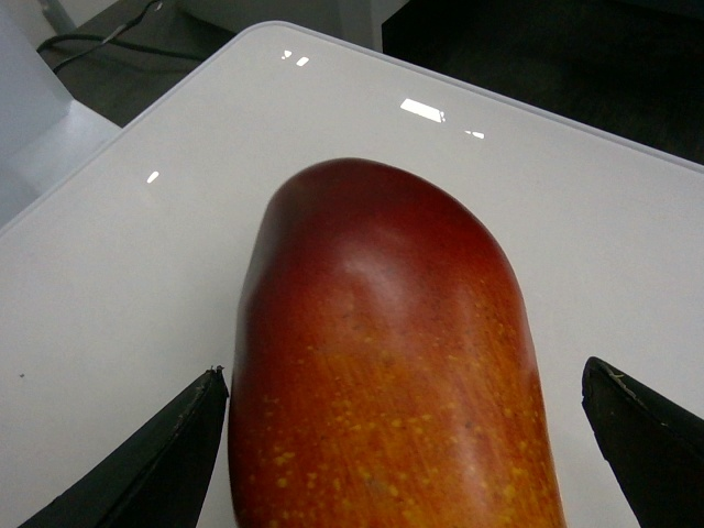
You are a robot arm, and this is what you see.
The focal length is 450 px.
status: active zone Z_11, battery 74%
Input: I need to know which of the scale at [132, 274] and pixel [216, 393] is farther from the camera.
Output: Farther: the scale at [132, 274]
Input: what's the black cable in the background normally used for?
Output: Cables like that normally carry power or data between devices.
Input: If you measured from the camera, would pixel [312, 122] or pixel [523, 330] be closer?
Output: The nearer one is pixel [523, 330].
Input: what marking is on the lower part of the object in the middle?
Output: small yellowish speckles
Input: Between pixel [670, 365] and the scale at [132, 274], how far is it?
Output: ~19 cm
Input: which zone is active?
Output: Z_11
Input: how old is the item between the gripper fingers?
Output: can't tell from the photo
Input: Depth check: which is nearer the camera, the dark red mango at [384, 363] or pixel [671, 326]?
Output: That would be the dark red mango at [384, 363].
